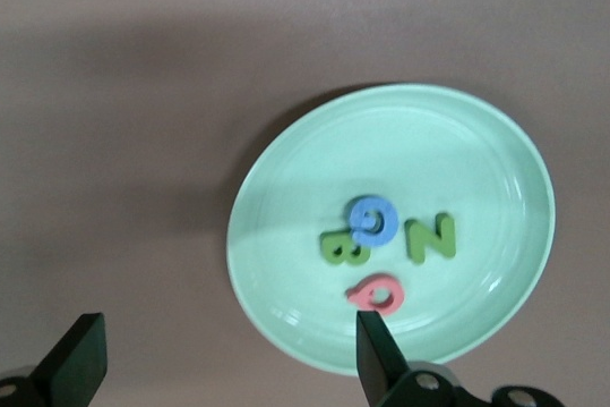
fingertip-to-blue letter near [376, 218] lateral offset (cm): right: 8.6
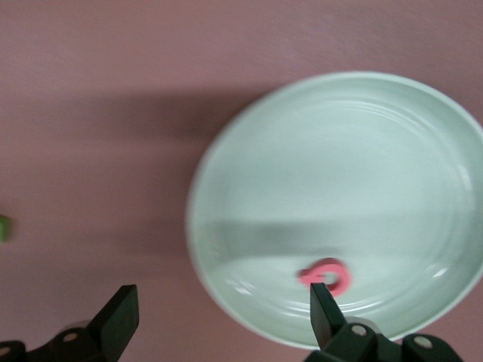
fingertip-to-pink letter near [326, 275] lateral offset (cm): right: 7.4
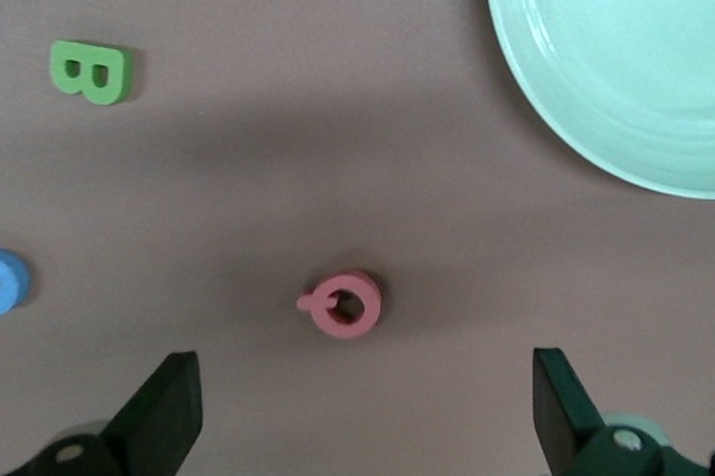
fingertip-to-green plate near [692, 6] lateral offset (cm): right: 13.2
